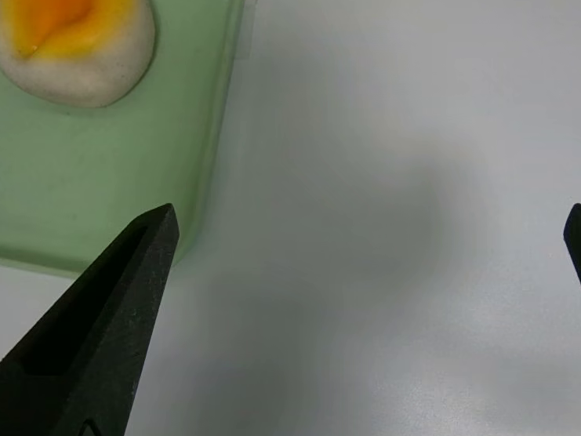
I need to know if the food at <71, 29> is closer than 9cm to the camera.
no

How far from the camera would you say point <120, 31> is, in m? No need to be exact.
Somewhere near 0.21m.

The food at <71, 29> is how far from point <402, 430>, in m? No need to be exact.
It comes to 0.21m.

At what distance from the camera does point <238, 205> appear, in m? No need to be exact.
Approximately 0.23m.

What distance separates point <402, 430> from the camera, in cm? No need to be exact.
I'd estimate 21cm.

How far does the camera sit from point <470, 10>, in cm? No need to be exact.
About 22cm.

